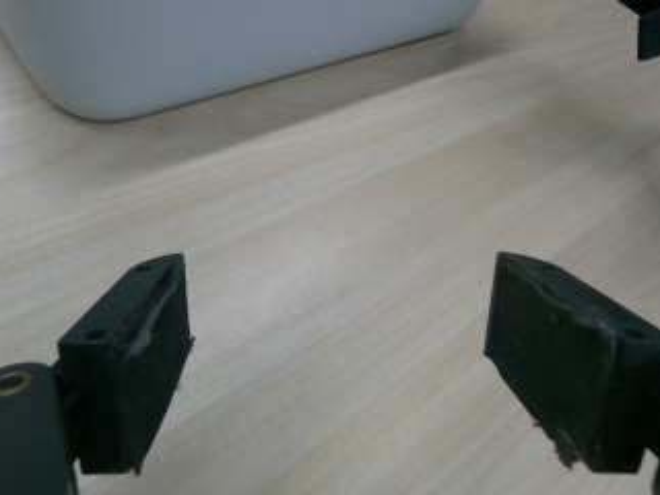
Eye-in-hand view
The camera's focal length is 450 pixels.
**Question:** Nearer to camera: pixel (5, 196), or pixel (5, 390)?
**Answer:** pixel (5, 390)

**Question:** depth from camera for pixel (262, 386)
**Answer:** approx. 150 mm

**Question:** I need to know which of pixel (151, 46) and pixel (644, 252) is farther from the camera.
**Answer:** pixel (644, 252)

**Question:** please estimate depth for pixel (95, 114)
**Answer:** approx. 182 mm

**Question:** Determine the distance from pixel (151, 46) to pixel (5, 196).
**Answer:** approx. 80 mm

**Question:** Estimate the distance that separates pixel (262, 386) and pixel (644, 252).
**Answer:** approx. 223 mm

